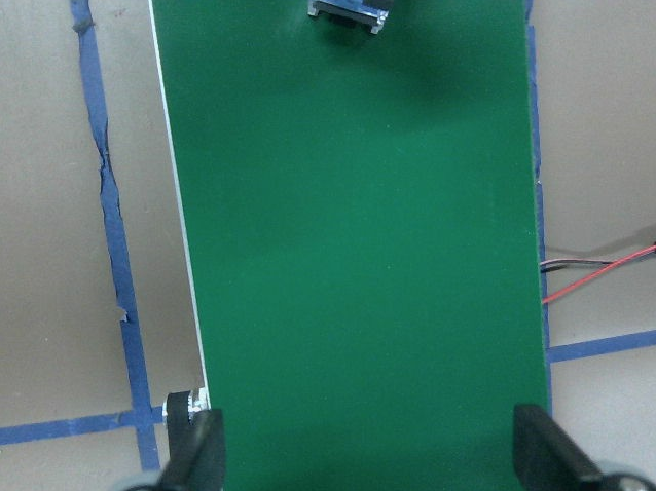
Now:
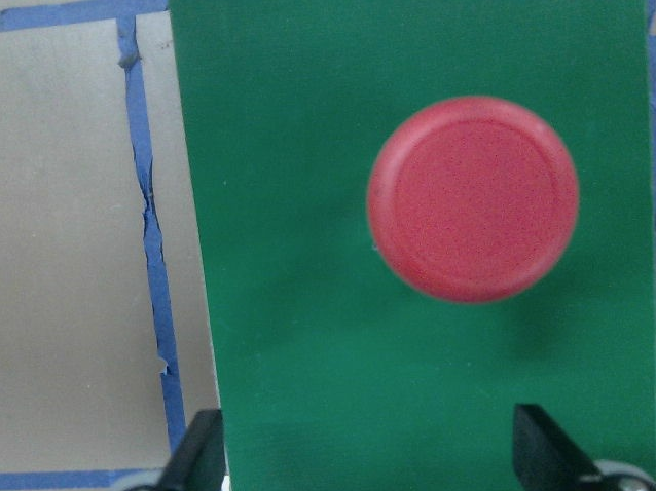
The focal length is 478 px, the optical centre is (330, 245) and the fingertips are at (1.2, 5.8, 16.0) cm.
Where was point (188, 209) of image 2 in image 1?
[146, 166]
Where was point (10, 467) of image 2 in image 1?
out of view
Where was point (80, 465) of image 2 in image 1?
[39, 418]
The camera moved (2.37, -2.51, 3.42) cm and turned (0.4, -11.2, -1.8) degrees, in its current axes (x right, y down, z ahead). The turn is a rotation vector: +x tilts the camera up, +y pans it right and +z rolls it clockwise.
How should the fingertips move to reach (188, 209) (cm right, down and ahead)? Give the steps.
Match in image 1: (146, 166)
Lens distortion: small
Corrected for the turn = (146, 166) rotated by (-0.4, 11.2, 1.8) degrees = (249, 169)
Shift in x = 249 − 188 = 61 px
Pixels from centre = 249 − 330 = -81 px
Depth = (focal length × move right − pixels from centre × move ahead) ÷ shift = (478 × 2.37 − (-81) × 3.42) ÷ 61 = (1132.86 − (-277.02)) ÷ 61 = 1409.88 ÷ 61 = 23.1 cm
Right of the camera = (x − centre x) × depth ÷ focal length = (188 − 330) × 23.1 ÷ 478 = -6.9 cm
Down from the camera = (y − centre y) × depth ÷ focal length = (209 − 245) × 23.1 ÷ 478 = -1.7 cm
Offset = (right, down, depth) − fingertips = (-6.9, -1.7, 23.1) − (1.2, 5.8, 16.0) = (-8.1, -7.5, 7.1) cm
Would closing now pinch that exact spot? no
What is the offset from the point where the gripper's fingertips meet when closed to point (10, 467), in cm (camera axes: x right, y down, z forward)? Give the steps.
Match in image 1: out of view, so can't triangulate
Depth by eye ≈ 25.9 cm
Right of the camera ≈ -17.5 cm
Down from the camera ≈ 12.2 cm
Offset = (right, down, depth) − fingertips = (-17.5, 12.2, 25.9) − (1.2, 5.8, 16.0) = (-18.7, 6.4, 9.9) cm
Would closing now pinch that exact spot? no
